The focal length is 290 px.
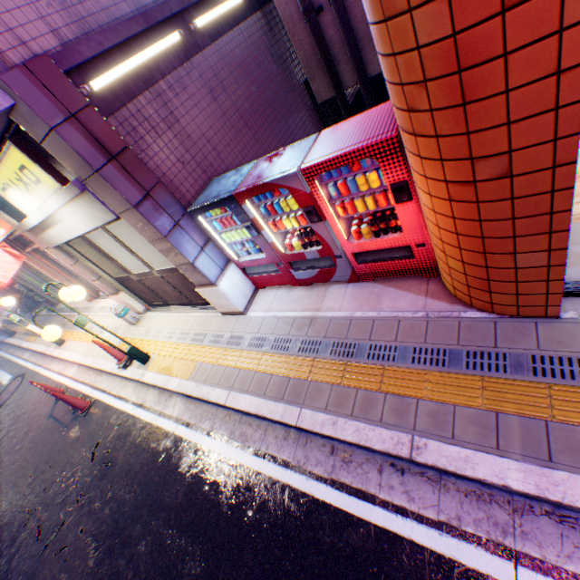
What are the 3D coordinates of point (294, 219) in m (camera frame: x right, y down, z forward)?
(0.07, -1.02, 4.21)

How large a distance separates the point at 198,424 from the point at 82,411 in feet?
13.0

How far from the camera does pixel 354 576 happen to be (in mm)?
2643

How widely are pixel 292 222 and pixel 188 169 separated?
2.24 meters

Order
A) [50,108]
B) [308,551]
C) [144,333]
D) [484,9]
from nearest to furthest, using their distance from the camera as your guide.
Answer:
[484,9]
[308,551]
[50,108]
[144,333]

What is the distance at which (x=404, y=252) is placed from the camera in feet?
12.6

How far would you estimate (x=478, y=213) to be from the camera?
2396mm

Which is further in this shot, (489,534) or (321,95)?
(321,95)

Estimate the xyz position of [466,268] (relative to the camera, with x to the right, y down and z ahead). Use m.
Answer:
(1.82, -0.22, 3.00)

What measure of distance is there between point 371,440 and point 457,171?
2698 millimetres

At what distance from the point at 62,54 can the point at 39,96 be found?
2.28 feet

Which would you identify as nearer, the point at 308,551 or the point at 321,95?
the point at 308,551

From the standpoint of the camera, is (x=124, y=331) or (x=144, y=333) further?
(x=124, y=331)

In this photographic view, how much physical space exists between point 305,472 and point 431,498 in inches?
53.9

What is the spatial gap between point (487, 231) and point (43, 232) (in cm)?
767

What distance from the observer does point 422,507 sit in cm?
270

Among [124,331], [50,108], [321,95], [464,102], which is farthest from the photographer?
[124,331]

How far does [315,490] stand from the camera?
326 centimetres

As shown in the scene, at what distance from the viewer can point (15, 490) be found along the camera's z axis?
6254 mm

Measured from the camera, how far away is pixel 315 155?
339 cm

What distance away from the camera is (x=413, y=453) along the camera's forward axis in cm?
283

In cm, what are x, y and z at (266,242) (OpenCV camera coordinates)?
(-37, -76, 464)

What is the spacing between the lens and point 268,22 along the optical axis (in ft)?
23.0
